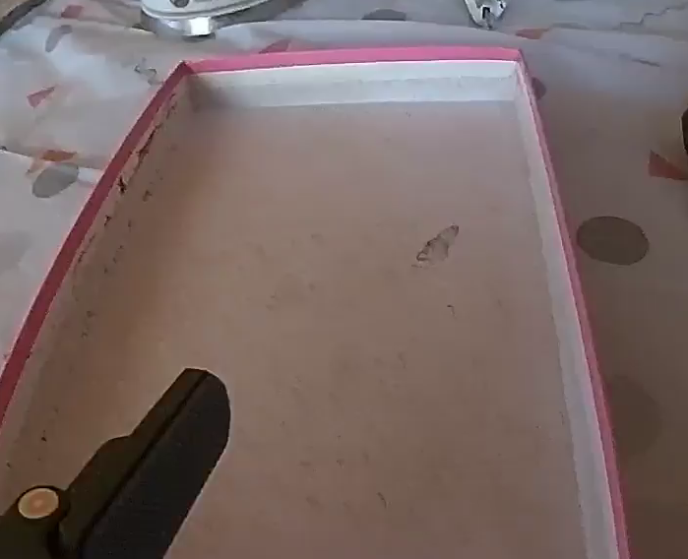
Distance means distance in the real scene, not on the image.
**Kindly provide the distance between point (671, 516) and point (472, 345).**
89 mm

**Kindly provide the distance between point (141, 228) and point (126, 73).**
157 mm

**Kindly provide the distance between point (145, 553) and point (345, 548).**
95 mm

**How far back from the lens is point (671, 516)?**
155 mm

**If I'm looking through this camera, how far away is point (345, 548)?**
166 mm

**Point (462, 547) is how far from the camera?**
161 mm

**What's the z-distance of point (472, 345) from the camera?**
206 mm

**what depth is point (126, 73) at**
367 mm

